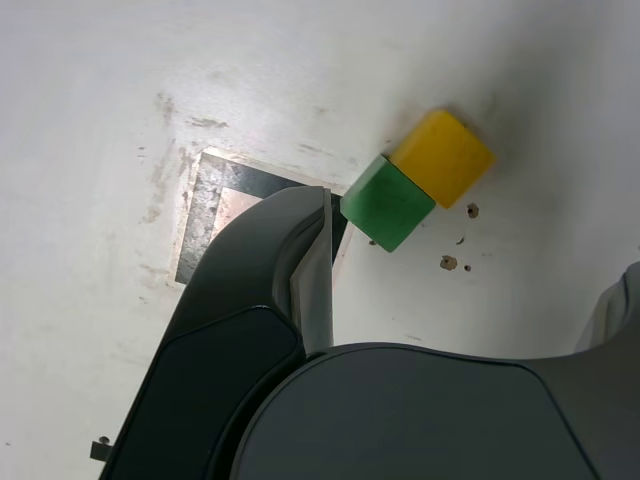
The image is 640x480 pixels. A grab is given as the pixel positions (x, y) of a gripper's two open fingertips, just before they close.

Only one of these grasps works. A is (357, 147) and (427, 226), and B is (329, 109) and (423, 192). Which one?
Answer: A

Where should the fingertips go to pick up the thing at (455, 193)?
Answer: [[371, 139], [443, 217]]

